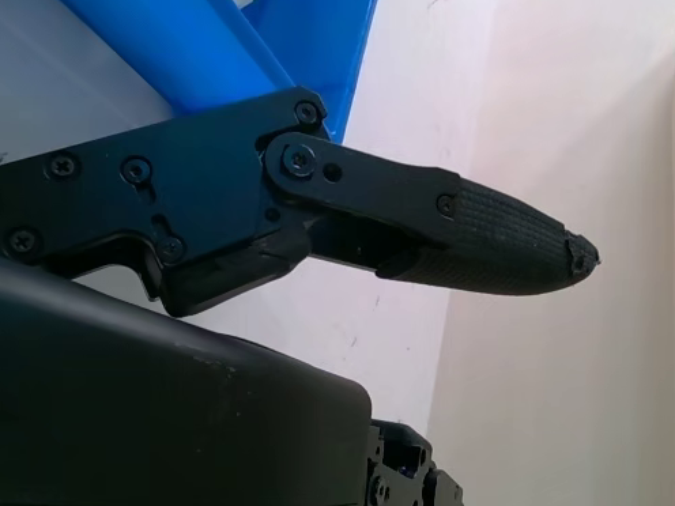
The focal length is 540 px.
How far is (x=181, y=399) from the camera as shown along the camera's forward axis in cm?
6.4

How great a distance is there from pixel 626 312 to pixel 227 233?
1.957 feet

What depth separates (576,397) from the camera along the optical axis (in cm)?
55.3

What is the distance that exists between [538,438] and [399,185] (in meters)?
0.537

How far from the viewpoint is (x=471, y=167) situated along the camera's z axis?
0.683 meters

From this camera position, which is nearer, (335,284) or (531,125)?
(335,284)

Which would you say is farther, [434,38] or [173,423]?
[434,38]

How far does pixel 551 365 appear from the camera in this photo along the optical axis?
571mm

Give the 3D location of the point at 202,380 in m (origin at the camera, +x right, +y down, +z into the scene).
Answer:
(-0.017, 0.016, 0.066)

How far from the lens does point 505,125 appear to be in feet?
2.306

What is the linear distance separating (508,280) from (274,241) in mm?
43

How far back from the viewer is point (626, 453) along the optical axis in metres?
0.522

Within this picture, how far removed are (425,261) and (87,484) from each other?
6.0cm

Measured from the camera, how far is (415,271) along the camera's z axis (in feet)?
0.310

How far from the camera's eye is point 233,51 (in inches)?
7.89

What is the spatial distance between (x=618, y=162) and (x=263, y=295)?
525 millimetres

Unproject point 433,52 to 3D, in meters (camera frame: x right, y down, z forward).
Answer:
(0.098, -0.206, 0.547)

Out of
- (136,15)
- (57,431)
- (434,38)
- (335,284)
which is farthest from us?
(434,38)

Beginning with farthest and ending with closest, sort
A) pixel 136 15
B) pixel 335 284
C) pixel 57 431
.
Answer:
pixel 335 284 > pixel 136 15 > pixel 57 431

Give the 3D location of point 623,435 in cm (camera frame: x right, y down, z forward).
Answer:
(28.4, 18.2, 52.8)

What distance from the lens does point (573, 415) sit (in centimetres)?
54.7

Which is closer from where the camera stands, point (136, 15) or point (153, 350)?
point (153, 350)
